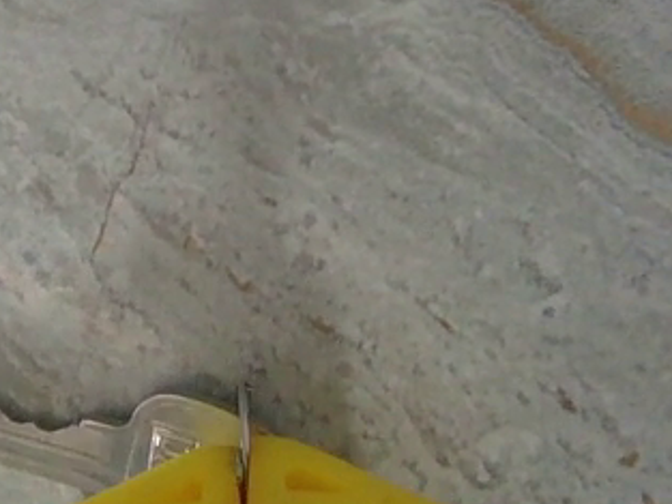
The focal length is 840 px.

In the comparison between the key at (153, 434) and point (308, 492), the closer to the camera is point (308, 492).
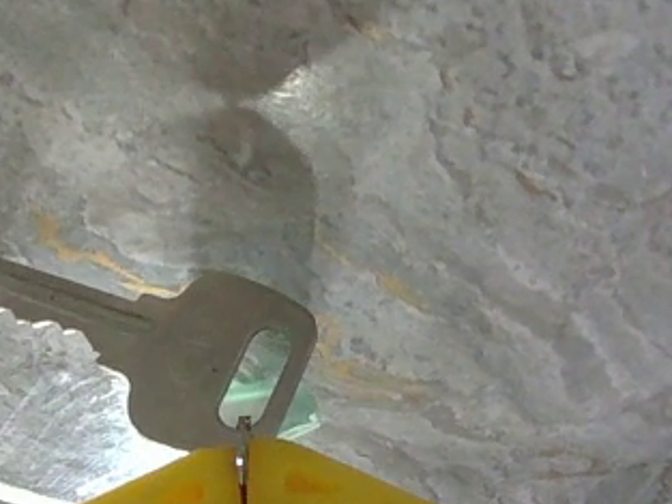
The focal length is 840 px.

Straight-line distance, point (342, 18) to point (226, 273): 0.05 m.
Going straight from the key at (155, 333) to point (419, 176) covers 0.04 m.
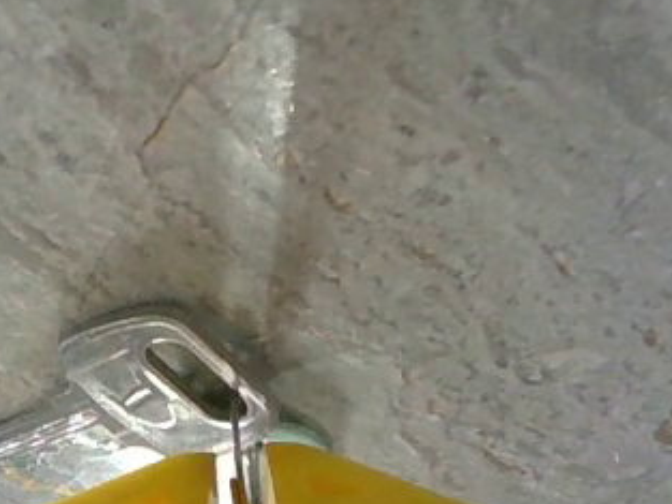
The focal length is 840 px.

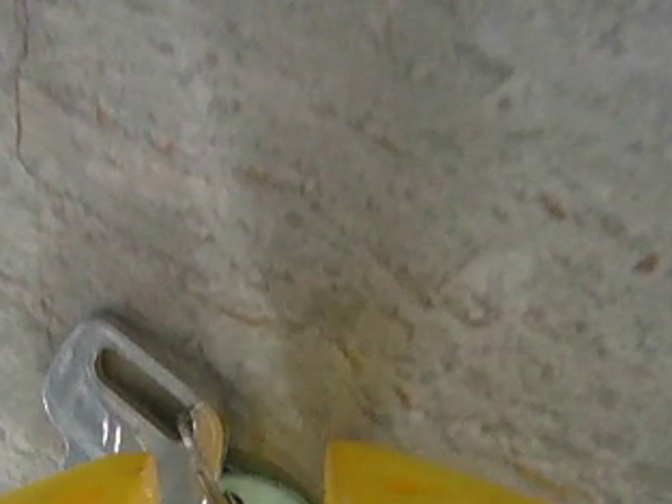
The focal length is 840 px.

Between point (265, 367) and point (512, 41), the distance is 0.04 m.
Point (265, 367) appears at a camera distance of 0.09 m.
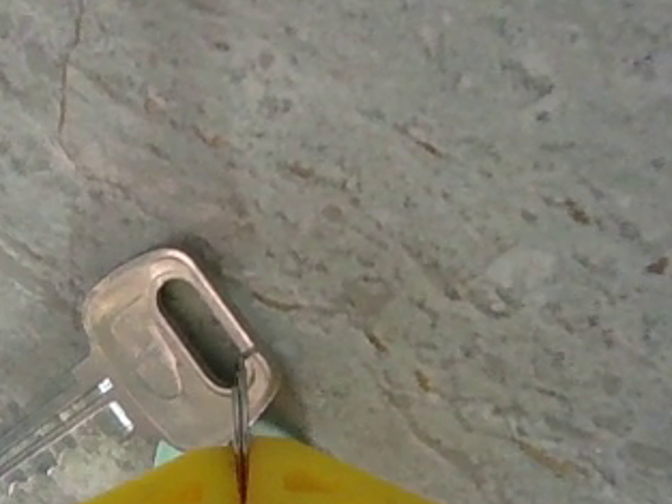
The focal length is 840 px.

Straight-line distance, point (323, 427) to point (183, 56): 0.05 m.
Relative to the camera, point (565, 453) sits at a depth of 0.10 m.
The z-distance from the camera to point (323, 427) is 0.10 m.
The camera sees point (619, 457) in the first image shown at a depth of 0.10 m.
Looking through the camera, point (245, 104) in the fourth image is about 0.08 m away.
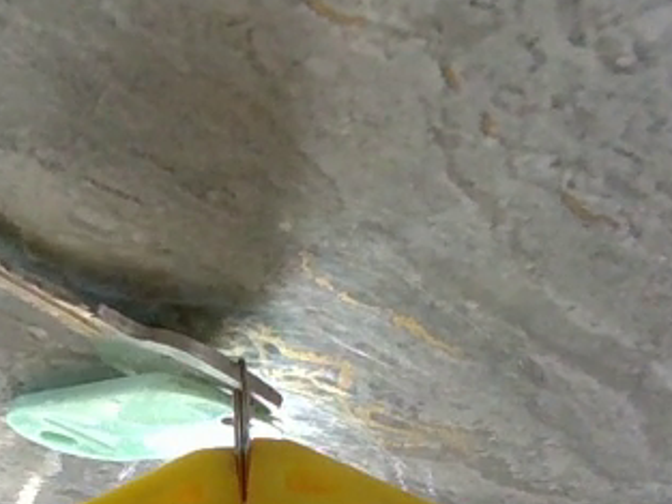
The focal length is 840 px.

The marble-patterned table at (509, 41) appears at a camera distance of 0.07 m.
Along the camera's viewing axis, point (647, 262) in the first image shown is 0.10 m out.
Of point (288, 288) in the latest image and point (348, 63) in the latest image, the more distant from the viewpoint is point (288, 288) in the latest image.
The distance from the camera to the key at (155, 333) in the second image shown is 0.12 m.
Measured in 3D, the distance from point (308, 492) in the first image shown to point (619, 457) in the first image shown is 0.04 m.
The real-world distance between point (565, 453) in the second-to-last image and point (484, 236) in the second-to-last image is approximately 0.03 m.
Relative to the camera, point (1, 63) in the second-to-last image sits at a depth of 0.09 m.
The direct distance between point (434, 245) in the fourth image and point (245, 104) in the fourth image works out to 0.02 m.
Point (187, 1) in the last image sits 0.07 m from the camera.
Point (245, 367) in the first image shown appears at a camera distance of 0.10 m.
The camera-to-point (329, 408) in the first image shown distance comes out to 0.10 m.
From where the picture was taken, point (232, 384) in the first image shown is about 0.10 m away.
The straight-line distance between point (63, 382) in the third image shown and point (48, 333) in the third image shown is 0.01 m.
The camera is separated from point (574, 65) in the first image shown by 0.09 m.
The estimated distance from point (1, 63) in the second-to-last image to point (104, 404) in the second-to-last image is 0.05 m.
